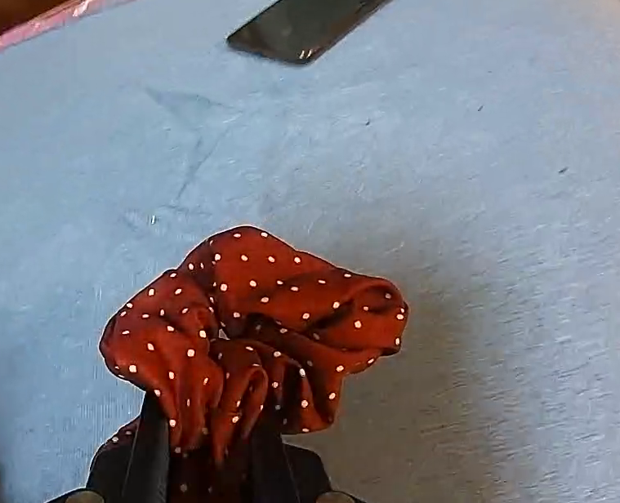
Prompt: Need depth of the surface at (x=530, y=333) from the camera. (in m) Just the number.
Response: 0.175

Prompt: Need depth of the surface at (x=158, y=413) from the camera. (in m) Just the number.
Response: 0.103

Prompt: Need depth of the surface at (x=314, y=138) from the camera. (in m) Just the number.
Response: 0.261

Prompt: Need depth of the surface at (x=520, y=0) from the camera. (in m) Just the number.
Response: 0.325

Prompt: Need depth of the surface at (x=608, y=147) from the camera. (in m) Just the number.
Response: 0.223

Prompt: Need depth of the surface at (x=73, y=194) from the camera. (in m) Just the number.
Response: 0.270

